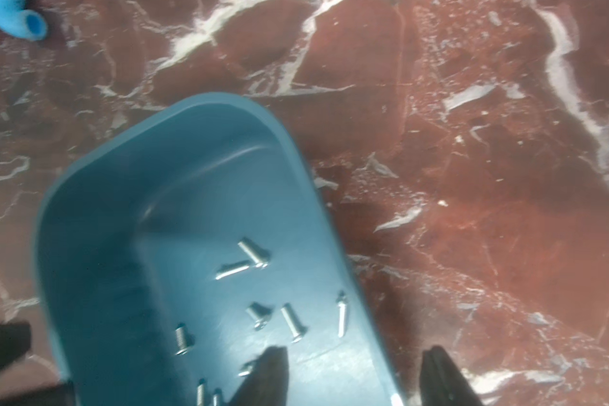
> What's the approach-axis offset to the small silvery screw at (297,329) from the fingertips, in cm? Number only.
9.1
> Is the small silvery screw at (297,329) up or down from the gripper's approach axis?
down
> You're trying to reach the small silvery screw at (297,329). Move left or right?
left
